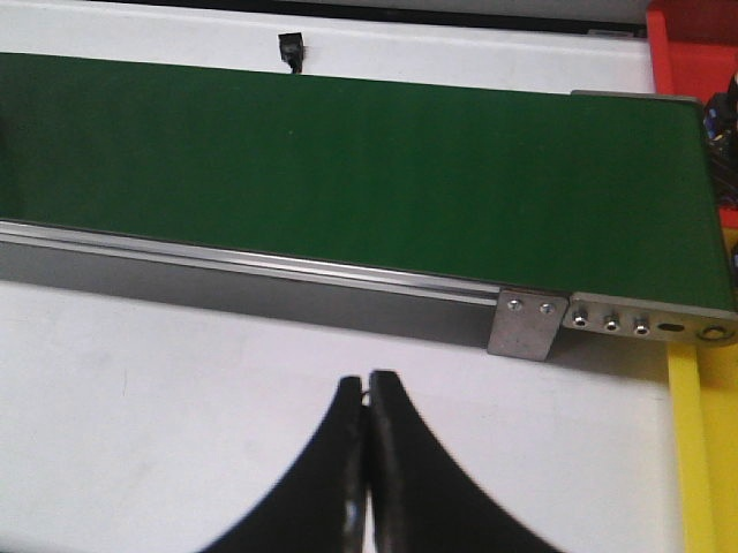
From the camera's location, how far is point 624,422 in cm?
31.0

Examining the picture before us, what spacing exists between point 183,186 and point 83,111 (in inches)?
4.30

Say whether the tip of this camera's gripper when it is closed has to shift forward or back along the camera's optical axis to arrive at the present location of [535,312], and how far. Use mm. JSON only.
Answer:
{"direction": "forward", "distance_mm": 173}

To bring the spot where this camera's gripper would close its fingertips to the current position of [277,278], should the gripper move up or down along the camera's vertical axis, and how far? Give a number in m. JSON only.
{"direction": "up", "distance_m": 0.024}

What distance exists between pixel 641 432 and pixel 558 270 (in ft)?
0.337

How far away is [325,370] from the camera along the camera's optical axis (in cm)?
33.9

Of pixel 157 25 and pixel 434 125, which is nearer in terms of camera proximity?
pixel 434 125

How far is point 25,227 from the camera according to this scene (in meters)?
0.330

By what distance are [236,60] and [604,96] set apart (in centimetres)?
32.3

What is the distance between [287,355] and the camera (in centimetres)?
34.6

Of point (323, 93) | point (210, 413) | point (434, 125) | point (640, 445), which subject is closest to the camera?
point (640, 445)

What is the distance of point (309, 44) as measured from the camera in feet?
1.728

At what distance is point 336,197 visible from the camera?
1.061ft

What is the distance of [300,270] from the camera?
12.02 inches

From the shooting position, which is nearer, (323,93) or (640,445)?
(640,445)

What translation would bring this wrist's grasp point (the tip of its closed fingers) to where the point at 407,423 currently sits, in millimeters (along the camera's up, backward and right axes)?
(6, 26, 4)

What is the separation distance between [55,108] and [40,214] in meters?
0.097

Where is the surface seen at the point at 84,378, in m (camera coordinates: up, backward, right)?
(-0.070, -0.348, -0.170)

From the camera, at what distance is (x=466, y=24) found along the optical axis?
529 mm

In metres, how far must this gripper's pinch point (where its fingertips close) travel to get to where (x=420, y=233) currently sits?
0.196

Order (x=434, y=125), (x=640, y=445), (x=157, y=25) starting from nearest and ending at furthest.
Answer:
(x=640, y=445)
(x=434, y=125)
(x=157, y=25)

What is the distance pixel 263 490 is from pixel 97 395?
119 millimetres

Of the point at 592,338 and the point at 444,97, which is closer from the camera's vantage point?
the point at 592,338

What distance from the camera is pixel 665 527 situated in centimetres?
28.0

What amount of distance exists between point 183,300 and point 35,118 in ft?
0.525

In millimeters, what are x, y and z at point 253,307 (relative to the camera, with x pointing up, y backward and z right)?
(-28, -357, -71)

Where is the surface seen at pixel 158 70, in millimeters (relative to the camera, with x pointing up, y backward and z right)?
(135, -401, -145)
